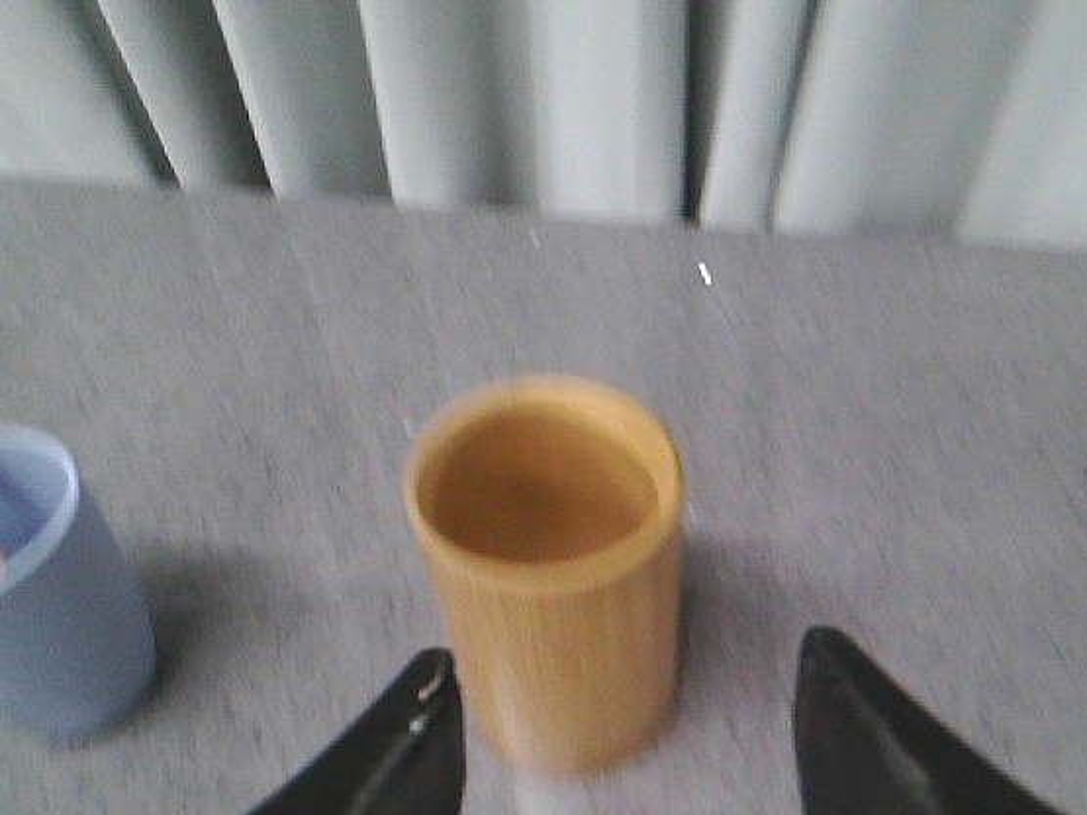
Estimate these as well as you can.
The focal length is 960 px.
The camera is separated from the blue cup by 32 centimeters.
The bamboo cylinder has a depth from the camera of 33 centimeters.
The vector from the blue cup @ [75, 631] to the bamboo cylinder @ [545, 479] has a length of 16 centimeters.
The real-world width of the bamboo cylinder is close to 7 centimeters.
